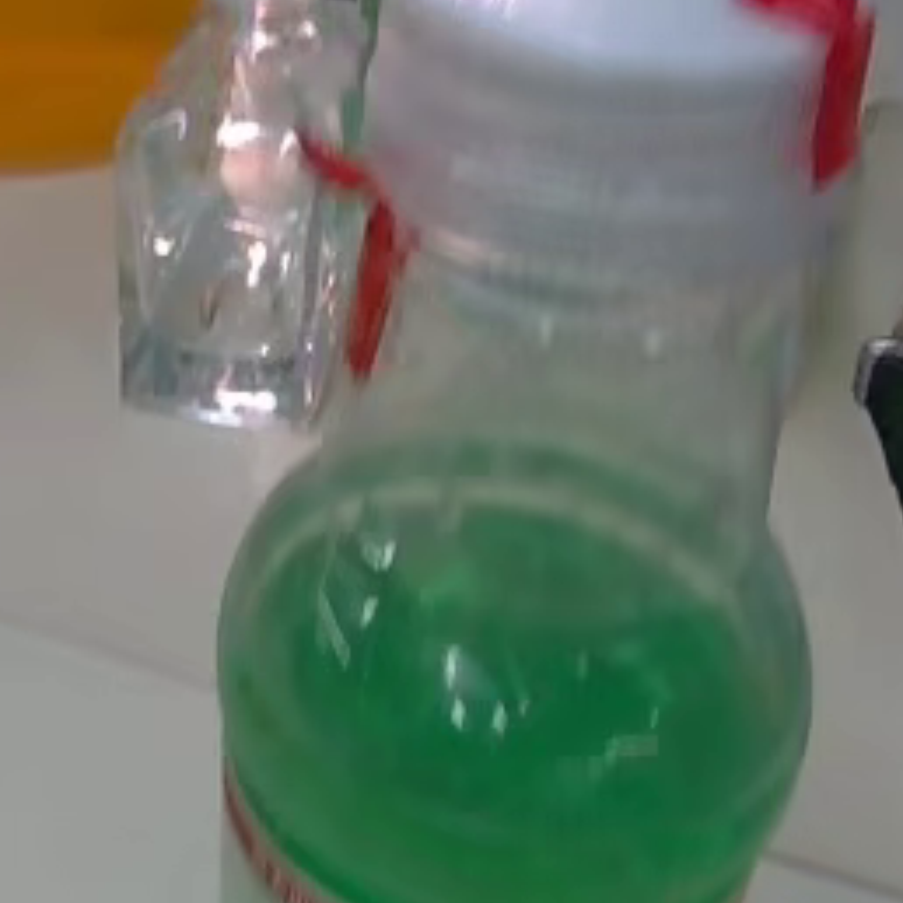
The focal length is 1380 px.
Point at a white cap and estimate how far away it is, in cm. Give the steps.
Location: (582, 99)
Edge pixels: (373, 65), (816, 102)
Size in the image = √((816 - 373)² + (102 - 65)²) = 445 px
Real size ≈ 3.3 cm
Depth = focal length × real size / size in the image = 1380 × 3.3 / 445 = 10.2 cm
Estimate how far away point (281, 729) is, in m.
0.139
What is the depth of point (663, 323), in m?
0.106
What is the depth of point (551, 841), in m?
0.125
